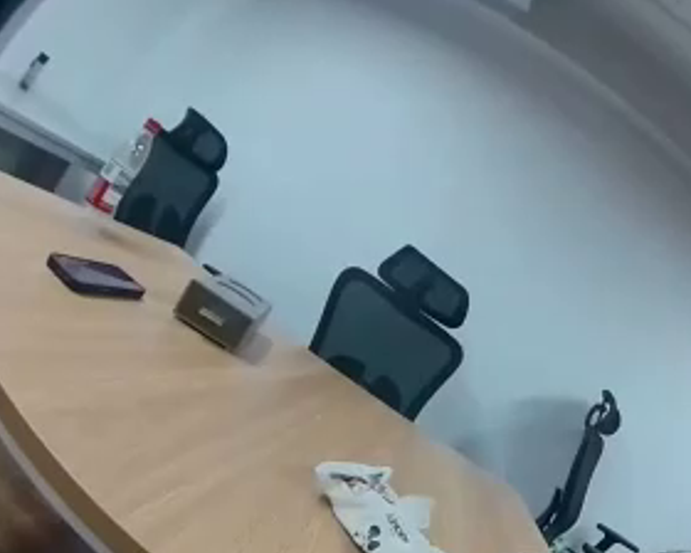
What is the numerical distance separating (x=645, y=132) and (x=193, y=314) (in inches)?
88.39

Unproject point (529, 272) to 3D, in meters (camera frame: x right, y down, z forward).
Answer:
(0.857, -0.049, 1.667)

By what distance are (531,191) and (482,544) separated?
68.25 inches

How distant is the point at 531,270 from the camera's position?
5.469 feet

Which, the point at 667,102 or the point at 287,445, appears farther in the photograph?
the point at 667,102

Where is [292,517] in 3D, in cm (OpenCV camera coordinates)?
(-6.2, 20.6, 30.6)

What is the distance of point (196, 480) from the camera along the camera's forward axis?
0.968 ft

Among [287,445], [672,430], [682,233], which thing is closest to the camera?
[287,445]

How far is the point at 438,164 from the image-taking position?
1.895 m

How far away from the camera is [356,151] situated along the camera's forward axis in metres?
2.017

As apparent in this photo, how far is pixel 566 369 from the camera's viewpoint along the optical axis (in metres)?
1.524

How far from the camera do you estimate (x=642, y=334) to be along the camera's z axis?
4.763 feet

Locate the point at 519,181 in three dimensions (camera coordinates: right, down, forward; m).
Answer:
(0.822, -0.516, 1.772)

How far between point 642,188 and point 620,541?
1895 millimetres

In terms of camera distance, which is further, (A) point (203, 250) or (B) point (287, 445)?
(A) point (203, 250)

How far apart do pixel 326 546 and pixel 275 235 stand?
182.1 cm

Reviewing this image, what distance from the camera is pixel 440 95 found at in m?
1.977

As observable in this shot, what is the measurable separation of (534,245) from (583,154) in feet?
1.963

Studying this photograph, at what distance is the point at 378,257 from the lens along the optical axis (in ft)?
6.132

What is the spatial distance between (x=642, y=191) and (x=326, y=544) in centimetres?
215.3

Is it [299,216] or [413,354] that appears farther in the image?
[299,216]

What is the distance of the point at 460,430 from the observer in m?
1.588

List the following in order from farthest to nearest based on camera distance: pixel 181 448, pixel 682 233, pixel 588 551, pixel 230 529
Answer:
pixel 682 233
pixel 588 551
pixel 181 448
pixel 230 529
